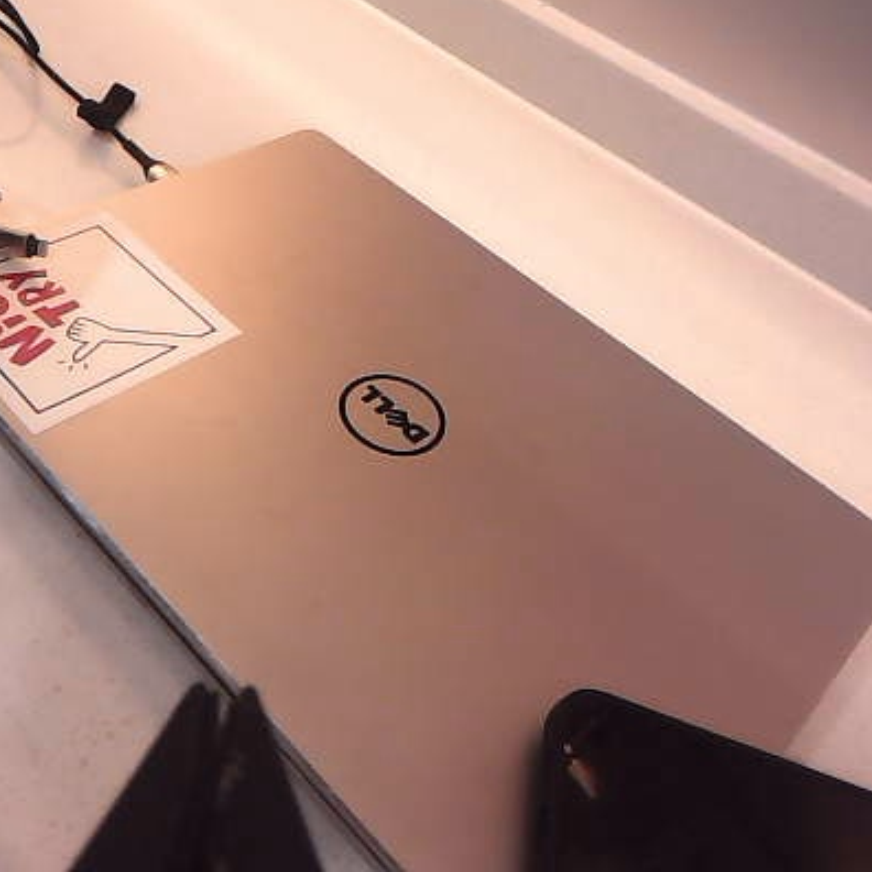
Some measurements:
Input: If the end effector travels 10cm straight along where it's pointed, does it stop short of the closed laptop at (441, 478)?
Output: yes
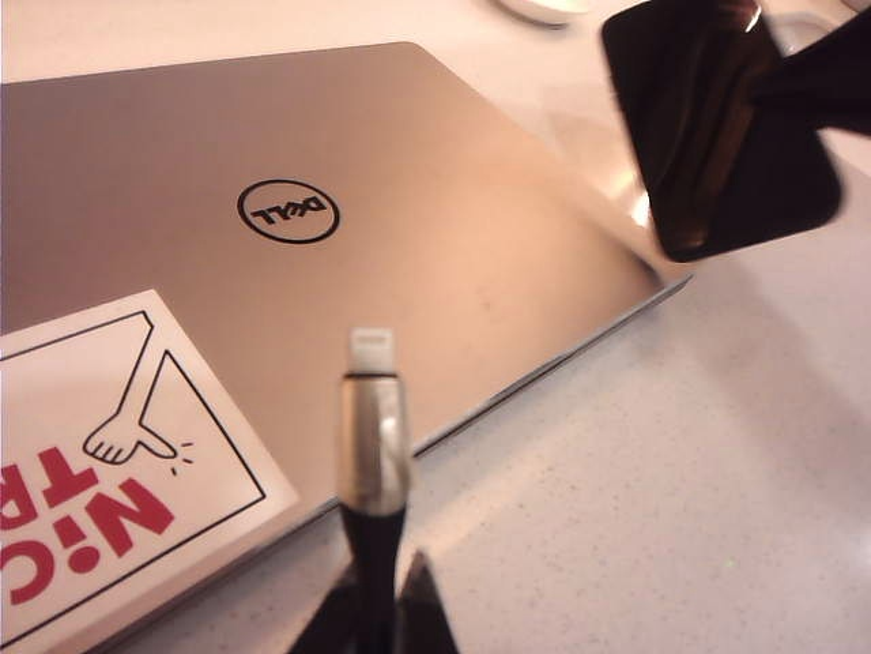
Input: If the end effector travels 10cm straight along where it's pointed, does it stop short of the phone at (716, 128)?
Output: yes
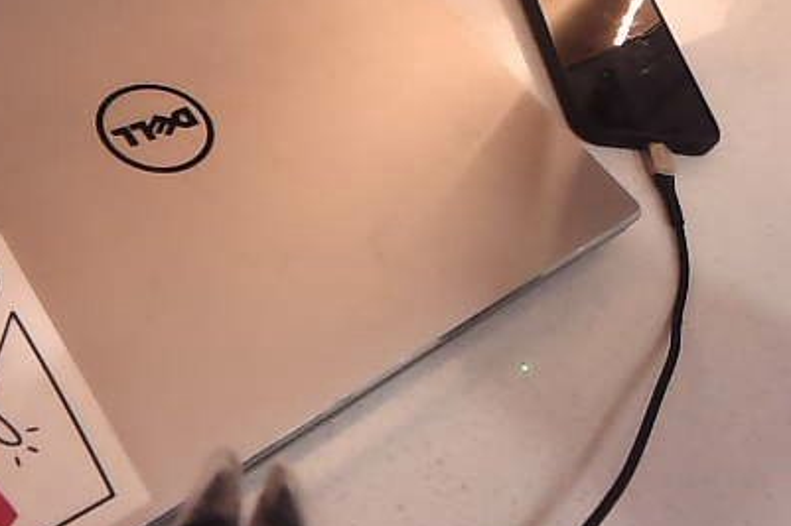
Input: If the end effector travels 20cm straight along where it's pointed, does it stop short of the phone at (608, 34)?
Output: yes
